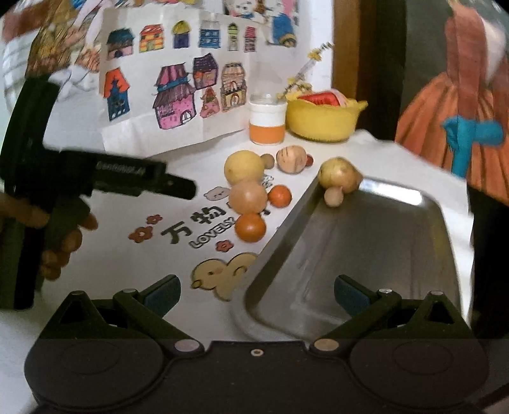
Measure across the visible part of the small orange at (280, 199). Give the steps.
Real size ≈ 2.9 cm
Endpoints: (280, 185), (280, 207)
Apparent size = 207 − 185 = 22 px
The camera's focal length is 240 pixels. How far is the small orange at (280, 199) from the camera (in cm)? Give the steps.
Depth = focal length × real size ÷ apparent size = 240 × 2.9 ÷ 22 = 31.6 cm
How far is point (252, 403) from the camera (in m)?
0.04
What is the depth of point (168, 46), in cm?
28.6
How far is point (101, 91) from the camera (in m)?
0.26
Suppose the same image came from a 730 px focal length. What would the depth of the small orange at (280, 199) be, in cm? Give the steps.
Depth = focal length × real size ÷ apparent size = 730 × 2.9 ÷ 22 = 96.2 cm
